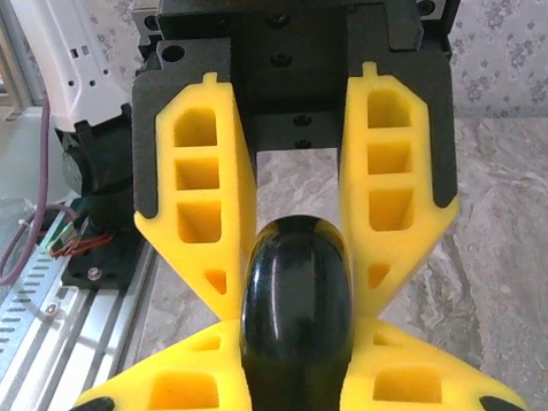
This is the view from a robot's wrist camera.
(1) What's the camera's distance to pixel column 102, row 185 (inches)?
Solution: Estimated at 18.3 in.
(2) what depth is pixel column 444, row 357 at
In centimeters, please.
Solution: Close to 7.4 cm.
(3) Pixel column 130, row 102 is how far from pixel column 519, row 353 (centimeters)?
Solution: It's about 43.9 cm.
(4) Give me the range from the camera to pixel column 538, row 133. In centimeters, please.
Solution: Close to 69.7 cm.
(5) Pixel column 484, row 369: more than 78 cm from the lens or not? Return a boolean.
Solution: False
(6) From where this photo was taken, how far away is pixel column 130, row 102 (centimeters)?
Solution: Depth: 44.8 cm.
